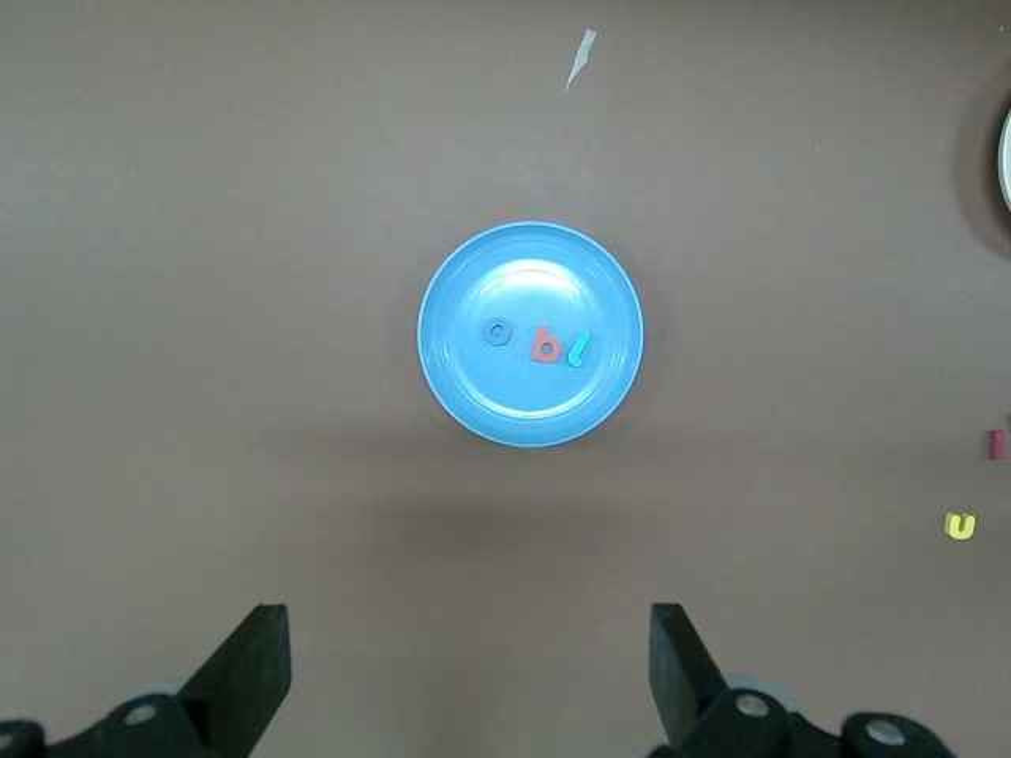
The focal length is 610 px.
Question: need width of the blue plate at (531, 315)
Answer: 0.196 meters

